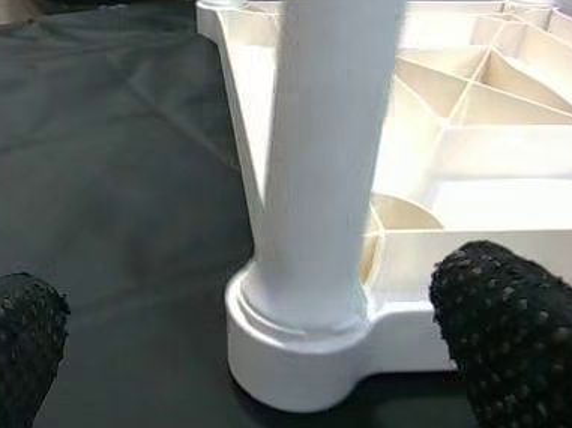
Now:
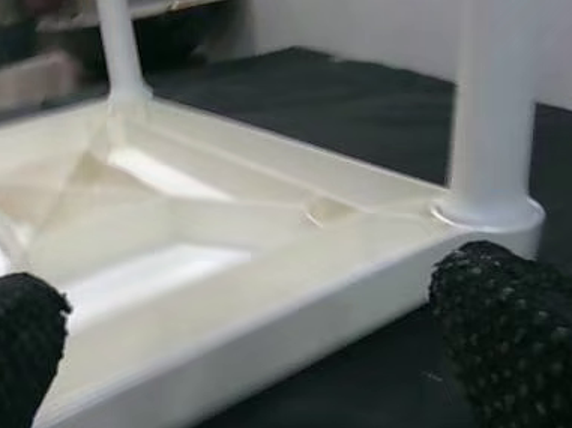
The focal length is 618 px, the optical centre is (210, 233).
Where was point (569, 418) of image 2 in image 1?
on the gripper
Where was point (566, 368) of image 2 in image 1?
on the gripper
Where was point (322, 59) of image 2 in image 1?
hidden
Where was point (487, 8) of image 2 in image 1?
out of view
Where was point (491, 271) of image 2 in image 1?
on the gripper
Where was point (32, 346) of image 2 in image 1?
on the gripper
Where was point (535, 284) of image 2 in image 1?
on the gripper
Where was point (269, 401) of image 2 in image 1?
out of view
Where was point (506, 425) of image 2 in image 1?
on the gripper
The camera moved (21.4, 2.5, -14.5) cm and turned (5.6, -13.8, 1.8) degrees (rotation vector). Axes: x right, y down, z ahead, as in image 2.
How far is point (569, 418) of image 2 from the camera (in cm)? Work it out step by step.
Match in image 1: it moves with the camera, so can't triangulate
Estimated depth ≈ 6.8 cm
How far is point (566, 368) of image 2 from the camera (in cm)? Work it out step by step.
Match in image 1: it moves with the camera, so can't triangulate
Estimated depth ≈ 6.9 cm
